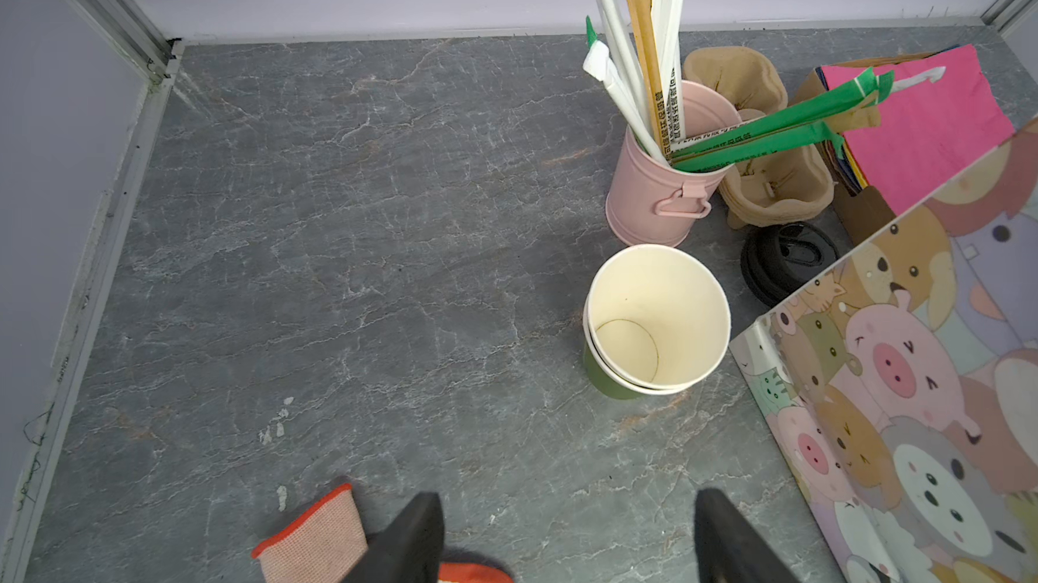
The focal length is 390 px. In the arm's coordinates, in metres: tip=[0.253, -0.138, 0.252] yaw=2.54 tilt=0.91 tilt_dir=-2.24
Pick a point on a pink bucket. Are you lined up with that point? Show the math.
Pink bucket: pixel (657, 201)
Going straight down, the gripper lands at: (531, 498)
Error right in the image ≈ 0.097 m
Error up in the image ≈ 0.212 m
Image right, in the arm's axes = (cos(yaw), sin(yaw)) = (cos(2.54), sin(2.54)) = (-0.824, 0.566)
Image up, in the arm's axes = (-sin(yaw), cos(yaw)) = (-0.566, -0.824)
Move = error right × image right + error up × image up = 0.097 × (-0.824, 0.566) + 0.212 × (-0.566, -0.824) = (-0.200, -0.120) m
New position = tip + move = (0.253, -0.138) + (-0.200, -0.120) = (0.053, -0.258) m
Distance to move = √((-0.200)² + (-0.120)²) = 0.233 m
Lined up (within 0.02 m)? 0.233 ≥ 0.02, so no
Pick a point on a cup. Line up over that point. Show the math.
Cup: pixel (657, 308)
Going straight down, the gripper lands at: (531, 498)
Error right in the image ≈ 0.094 m
Error up in the image ≈ 0.128 m
Image right, in the arm's axes = (cos(yaw), sin(yaw)) = (cos(2.54), sin(2.54)) = (-0.824, 0.566)
Image up, in the arm's axes = (-sin(yaw), cos(yaw)) = (-0.566, -0.824)
Move = error right × image right + error up × image up = 0.094 × (-0.824, 0.566) + 0.128 × (-0.566, -0.824) = (-0.150, -0.052) m
New position = tip + move = (0.253, -0.138) + (-0.150, -0.052) = (0.103, -0.190) m
Distance to move = √((-0.150)² + (-0.052)²) = 0.159 m
Lined up already (within 0.02 m)? 0.159 ≥ 0.02, so no
